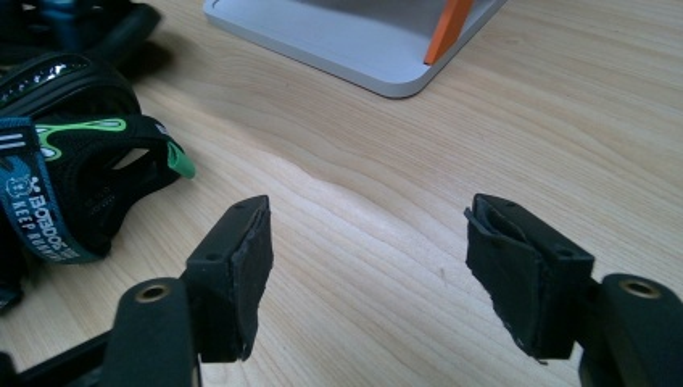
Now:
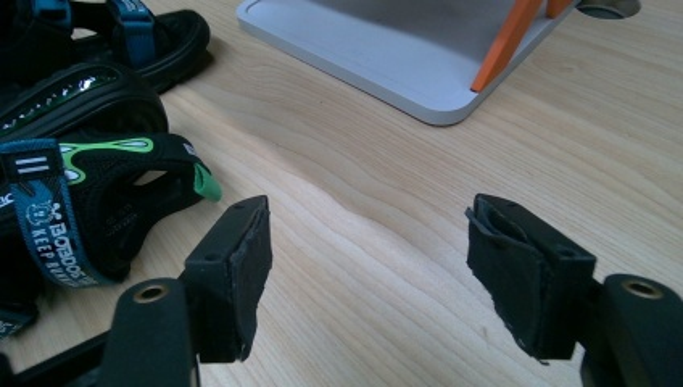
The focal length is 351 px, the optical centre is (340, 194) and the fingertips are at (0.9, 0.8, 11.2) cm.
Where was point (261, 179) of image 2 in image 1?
[233, 157]
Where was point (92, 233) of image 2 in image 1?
[71, 206]
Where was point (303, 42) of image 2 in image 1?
[268, 31]
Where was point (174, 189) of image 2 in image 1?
[150, 171]
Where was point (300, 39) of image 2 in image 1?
[265, 29]
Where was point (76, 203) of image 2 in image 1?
[54, 178]
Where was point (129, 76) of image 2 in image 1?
[99, 63]
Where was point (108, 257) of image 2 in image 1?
[89, 230]
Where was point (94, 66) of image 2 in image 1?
[64, 55]
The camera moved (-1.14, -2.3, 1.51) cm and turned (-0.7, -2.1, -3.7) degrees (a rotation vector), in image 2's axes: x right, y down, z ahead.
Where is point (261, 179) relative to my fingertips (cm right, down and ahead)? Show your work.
Same point in image 1: (233, 157)
Lens distortion: small
Corrected for the turn = (233, 157) rotated by (0.7, 2.1, 3.7) degrees = (249, 147)
Disparity in y = 147 − 179 = -32 px
Pixels from centre = 147 − 194 = -47 px
Depth = (focal length × move down − pixels from centre × move ahead) / disparity = (351 × (-2.3) − (-47) × 1.51) / (-32) = (-807.3 − (-70.97)) / (-32) = -736.33 / (-32) = 23.0 cm
Right of the camera = (x − centre x) × depth / focal length = (261 − 340) × 23.0 / 351 = -5.2 cm
Down from the camera = (y − centre y) × depth / focal length = (179 − 194) × 23.0 / 351 = -1.0 cm
Offset = (right, down, depth) − fingertips = (-5.2, -1.0, 23.0) − (0.9, 0.8, 11.2) = (-6.1, -1.8, 11.8) cm
Between the fingers? no
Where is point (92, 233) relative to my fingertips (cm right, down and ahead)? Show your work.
Same point in image 1: (71, 206)
Lens distortion: small
Corrected for the turn = (71, 206) rotated by (0.7, 2.1, 3.7) degrees = (91, 185)
Disparity in y = 185 − 233 = -48 px
Pixels from centre = 185 − 194 = -9 px
Depth = (focal length × move down − pixels from centre × move ahead) / disparity = (351 × (-2.3) − (-9) × 1.51) / (-48) = (-807.3 − (-13.59)) / (-48) = -793.71 / (-48) = 16.5 cm
Right of the camera ≈ -11.8 cm
Down from the camera ≈ 1.9 cm
Offset = (right, down, depth) − fingertips = (-11.8, 1.9, 16.5) − (0.9, 0.8, 11.2) = (-12.7, 1.1, 5.3) cm
Between the fingers? no
